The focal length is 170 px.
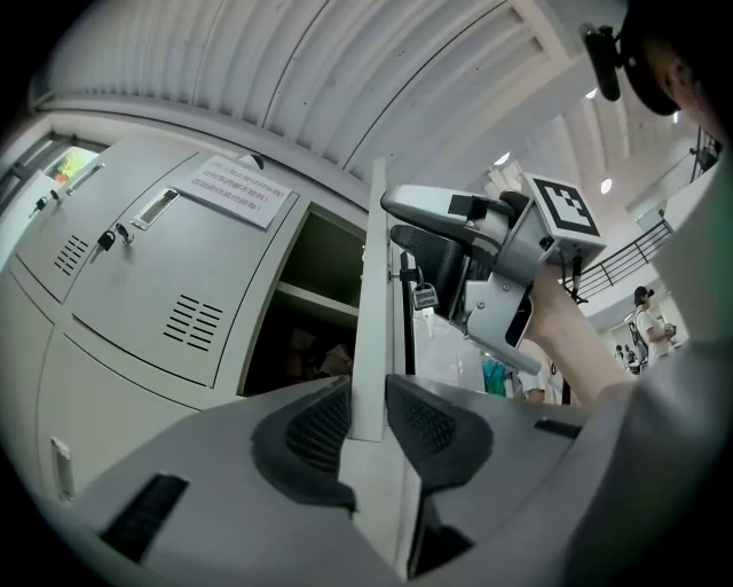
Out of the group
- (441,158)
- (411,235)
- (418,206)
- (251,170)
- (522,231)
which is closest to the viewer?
(522,231)

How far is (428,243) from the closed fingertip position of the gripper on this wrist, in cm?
11.4

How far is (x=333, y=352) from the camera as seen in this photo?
0.38 m

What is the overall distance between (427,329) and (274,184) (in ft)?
1.80

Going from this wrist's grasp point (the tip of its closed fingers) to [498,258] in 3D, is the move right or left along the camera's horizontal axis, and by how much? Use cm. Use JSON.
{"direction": "right", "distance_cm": 7.8}

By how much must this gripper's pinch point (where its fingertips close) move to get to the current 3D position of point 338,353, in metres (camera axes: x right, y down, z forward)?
(-0.074, 0.086, 0.271)

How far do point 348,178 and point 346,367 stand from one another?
4.473ft

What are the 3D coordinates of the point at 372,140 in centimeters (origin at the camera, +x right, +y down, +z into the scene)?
(3.8, -110.4, 101.5)

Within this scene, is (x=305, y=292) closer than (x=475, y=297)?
No

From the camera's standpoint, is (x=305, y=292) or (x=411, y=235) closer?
(x=411, y=235)

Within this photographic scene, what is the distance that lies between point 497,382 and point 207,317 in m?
2.03

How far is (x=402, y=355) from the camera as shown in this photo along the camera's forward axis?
1.155 feet

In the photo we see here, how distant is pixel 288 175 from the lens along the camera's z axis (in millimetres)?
1018

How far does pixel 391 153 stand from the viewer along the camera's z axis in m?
1.08

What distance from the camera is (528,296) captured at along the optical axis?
9.8cm

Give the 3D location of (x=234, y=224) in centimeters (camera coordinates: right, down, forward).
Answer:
(-23.4, -12.1, 24.8)

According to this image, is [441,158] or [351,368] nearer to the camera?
[351,368]

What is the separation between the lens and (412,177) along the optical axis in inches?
48.51

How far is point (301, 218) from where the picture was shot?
0.35 m

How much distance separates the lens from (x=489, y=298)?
104 millimetres

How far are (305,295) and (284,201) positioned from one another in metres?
0.21

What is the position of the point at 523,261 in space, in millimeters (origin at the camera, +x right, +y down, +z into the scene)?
(99, -19, 86)

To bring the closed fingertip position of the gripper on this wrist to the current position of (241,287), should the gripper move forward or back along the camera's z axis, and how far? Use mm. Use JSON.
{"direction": "forward", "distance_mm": 114}

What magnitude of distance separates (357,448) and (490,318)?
275 millimetres

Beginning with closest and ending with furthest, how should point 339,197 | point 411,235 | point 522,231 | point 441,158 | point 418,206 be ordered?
point 522,231 → point 418,206 → point 411,235 → point 441,158 → point 339,197

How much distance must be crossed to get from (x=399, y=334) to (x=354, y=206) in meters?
1.22

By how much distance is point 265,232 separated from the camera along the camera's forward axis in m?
0.28
